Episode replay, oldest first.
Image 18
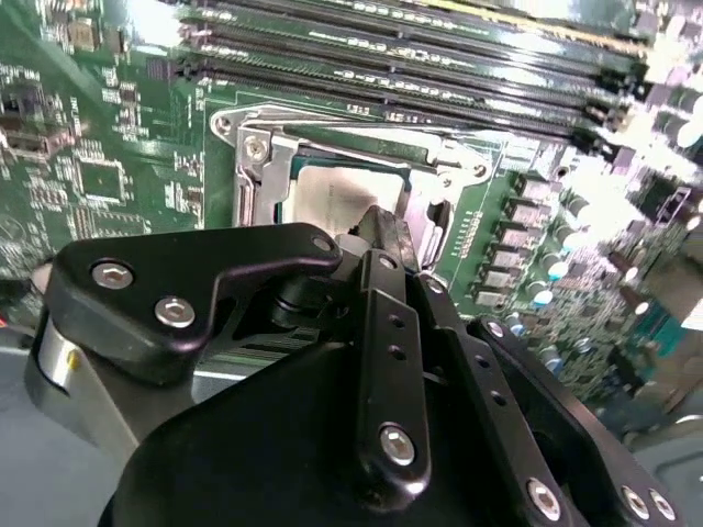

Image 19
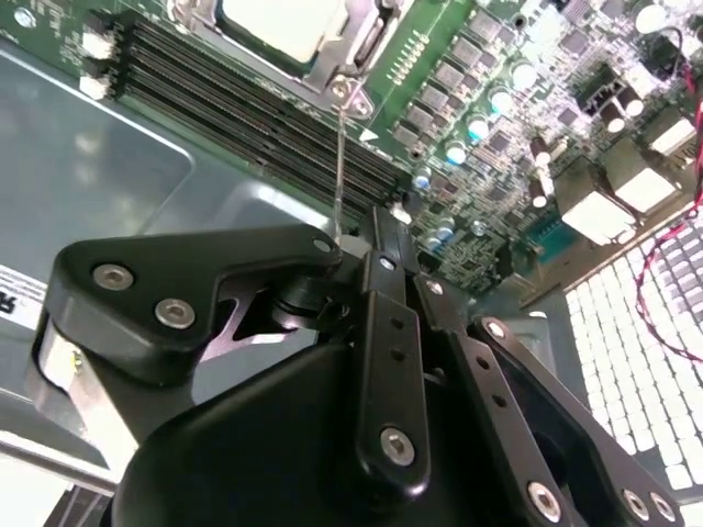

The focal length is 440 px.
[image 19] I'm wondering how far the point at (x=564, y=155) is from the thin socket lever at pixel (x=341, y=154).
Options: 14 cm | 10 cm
10 cm
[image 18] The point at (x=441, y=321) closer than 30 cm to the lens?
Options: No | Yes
Yes
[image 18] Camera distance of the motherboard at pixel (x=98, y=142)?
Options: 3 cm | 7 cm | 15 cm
15 cm
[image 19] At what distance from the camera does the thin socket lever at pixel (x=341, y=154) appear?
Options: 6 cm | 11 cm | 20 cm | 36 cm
20 cm
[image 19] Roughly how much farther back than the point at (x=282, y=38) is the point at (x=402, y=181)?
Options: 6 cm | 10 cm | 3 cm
3 cm
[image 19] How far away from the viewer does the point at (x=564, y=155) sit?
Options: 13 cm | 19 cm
19 cm
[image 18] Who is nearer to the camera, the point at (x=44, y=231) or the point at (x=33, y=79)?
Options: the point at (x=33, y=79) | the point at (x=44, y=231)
the point at (x=33, y=79)
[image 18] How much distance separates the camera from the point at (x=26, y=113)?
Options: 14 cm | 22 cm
14 cm
